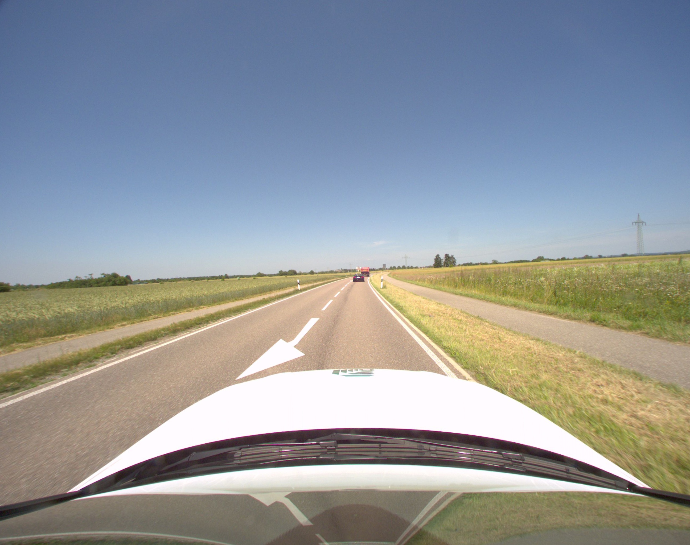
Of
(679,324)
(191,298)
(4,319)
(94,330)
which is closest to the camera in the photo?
(679,324)

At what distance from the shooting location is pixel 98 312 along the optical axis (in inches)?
463

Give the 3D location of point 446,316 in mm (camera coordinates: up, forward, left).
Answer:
(-1488, 8574, -3203)

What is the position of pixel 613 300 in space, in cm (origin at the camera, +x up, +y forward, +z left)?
(-108, 953, -973)

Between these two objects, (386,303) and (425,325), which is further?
(386,303)

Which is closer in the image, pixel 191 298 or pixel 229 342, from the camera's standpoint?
pixel 229 342

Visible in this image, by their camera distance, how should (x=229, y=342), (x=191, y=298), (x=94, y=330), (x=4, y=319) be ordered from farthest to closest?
(x=191, y=298) > (x=94, y=330) > (x=4, y=319) > (x=229, y=342)

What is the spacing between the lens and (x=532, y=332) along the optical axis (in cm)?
705

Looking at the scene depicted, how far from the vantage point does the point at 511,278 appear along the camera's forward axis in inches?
892

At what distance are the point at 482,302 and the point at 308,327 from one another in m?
10.4

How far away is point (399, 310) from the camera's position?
396 inches

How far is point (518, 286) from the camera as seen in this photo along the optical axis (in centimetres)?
1771

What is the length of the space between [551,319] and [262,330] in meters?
9.47

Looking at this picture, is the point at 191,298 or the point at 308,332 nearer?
the point at 308,332

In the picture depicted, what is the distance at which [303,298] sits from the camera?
15.8m

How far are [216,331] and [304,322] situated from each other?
239cm

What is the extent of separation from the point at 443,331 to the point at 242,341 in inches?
185

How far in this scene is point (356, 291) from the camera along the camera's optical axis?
66.6 feet

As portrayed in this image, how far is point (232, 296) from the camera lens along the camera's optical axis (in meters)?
24.0

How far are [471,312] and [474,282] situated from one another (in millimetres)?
11878

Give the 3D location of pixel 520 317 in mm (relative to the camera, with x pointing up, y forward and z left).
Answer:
(-1657, 9268, -6124)

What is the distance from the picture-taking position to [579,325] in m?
7.78

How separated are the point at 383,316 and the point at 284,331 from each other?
349 centimetres
